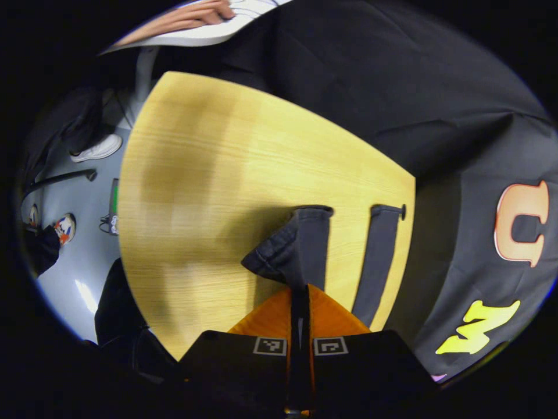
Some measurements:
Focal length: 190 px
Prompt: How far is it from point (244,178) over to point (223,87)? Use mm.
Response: around 131 mm

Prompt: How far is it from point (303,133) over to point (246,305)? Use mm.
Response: around 270 mm

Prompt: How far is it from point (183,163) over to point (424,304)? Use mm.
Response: around 813 mm

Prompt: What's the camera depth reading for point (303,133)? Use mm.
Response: around 240 mm

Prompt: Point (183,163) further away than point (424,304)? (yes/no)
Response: no

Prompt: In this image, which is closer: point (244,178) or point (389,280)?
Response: point (244,178)

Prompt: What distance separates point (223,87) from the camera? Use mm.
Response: around 168 mm

